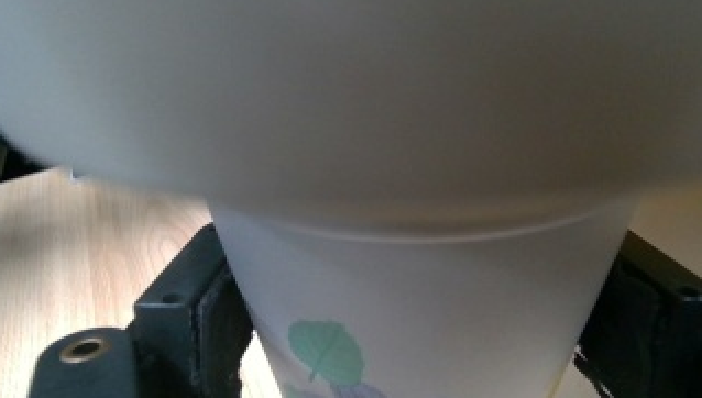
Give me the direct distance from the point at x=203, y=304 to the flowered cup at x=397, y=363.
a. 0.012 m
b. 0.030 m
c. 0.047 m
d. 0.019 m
b
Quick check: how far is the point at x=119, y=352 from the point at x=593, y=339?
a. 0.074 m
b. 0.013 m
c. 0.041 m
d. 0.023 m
a
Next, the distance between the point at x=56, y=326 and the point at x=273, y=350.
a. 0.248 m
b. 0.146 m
a
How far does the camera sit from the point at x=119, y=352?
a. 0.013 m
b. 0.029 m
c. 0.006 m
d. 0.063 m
d
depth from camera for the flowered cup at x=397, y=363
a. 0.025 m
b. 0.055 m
b
